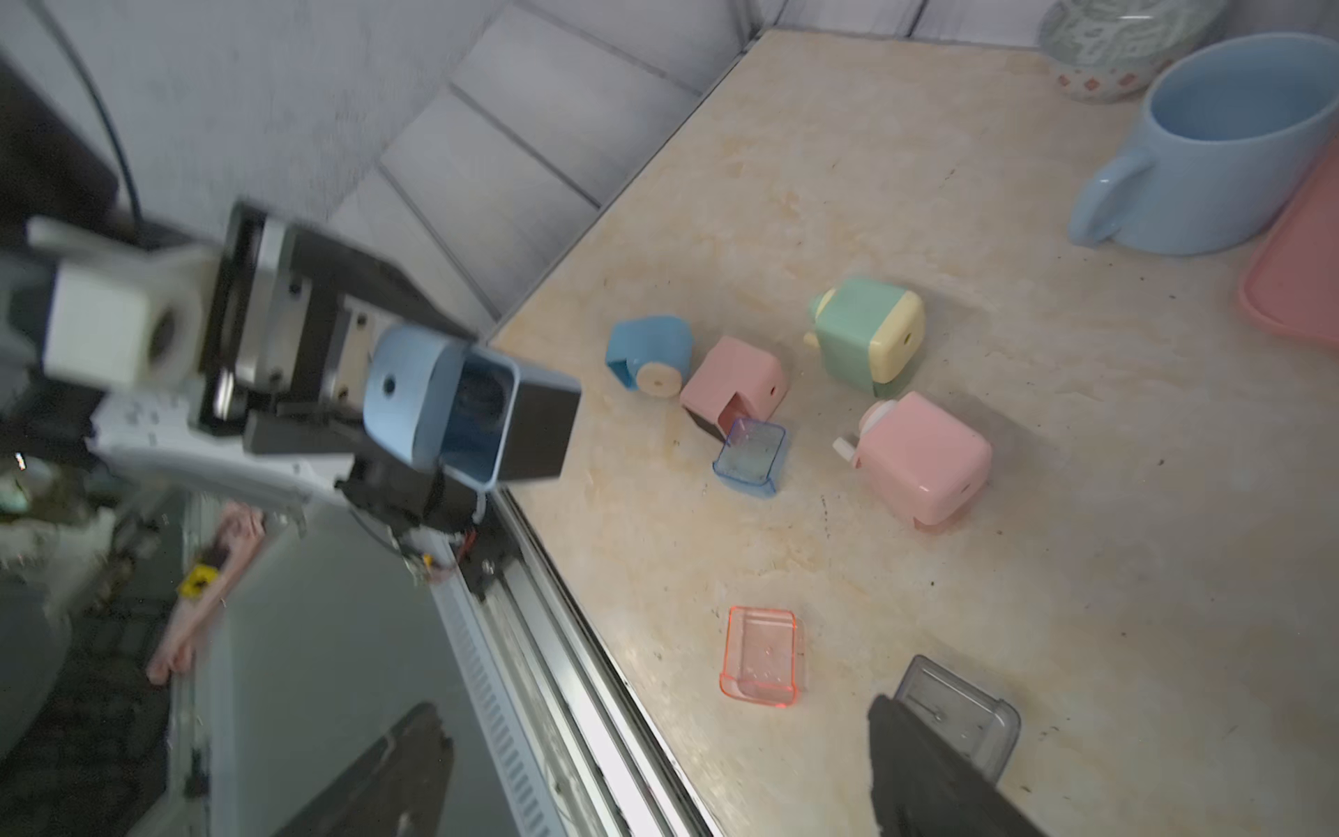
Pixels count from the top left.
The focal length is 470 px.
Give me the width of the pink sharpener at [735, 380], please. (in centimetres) 7.8 cm
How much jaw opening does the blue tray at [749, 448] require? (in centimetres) 5.8 cm
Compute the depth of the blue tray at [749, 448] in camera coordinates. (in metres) 0.438 m
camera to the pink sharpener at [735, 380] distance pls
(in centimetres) 41.3 cm
